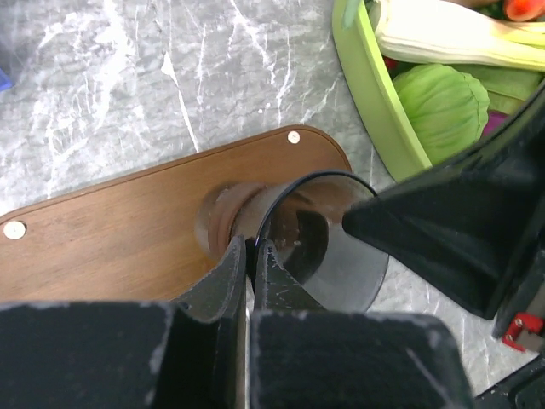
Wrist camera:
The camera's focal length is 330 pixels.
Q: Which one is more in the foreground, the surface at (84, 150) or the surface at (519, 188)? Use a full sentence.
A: Out of the surface at (84, 150) and the surface at (519, 188), closest to the camera is the surface at (519, 188).
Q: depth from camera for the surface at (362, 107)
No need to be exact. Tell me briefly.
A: The surface at (362, 107) sits 13 in from the camera.
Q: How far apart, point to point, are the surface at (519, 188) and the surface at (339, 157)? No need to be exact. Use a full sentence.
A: From the surface at (519, 188) to the surface at (339, 157) it is 8 in.
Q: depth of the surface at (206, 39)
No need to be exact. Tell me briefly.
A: The depth of the surface at (206, 39) is 12 in.
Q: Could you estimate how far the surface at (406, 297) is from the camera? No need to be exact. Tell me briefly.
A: The surface at (406, 297) is at a depth of 14 in.
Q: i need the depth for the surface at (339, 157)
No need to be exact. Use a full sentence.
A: Looking through the camera, the surface at (339, 157) is about 12 in away.
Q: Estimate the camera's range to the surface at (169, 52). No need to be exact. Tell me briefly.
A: The depth at the surface at (169, 52) is 12 in.
